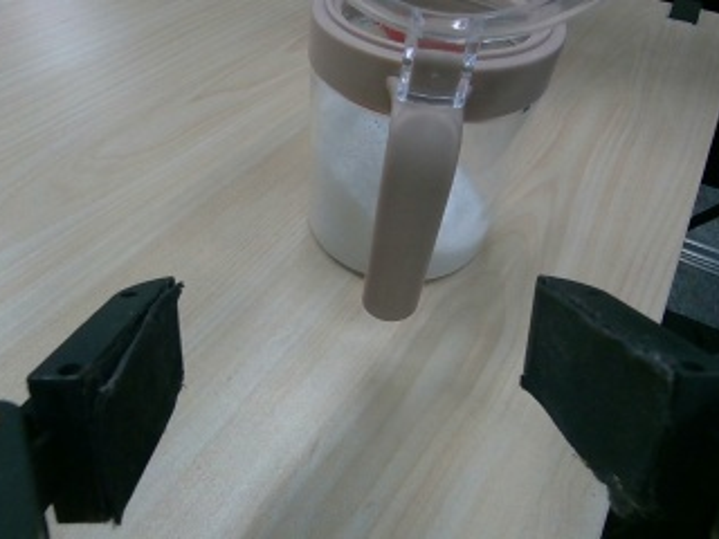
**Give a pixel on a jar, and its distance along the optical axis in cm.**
(423, 147), 12.2 cm

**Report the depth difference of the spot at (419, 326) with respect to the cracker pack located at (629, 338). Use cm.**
I can't answer that: there isn't a cracker pack in the photo.

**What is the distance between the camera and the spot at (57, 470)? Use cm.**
6.4 cm

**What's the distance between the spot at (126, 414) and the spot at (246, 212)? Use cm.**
15.8 cm

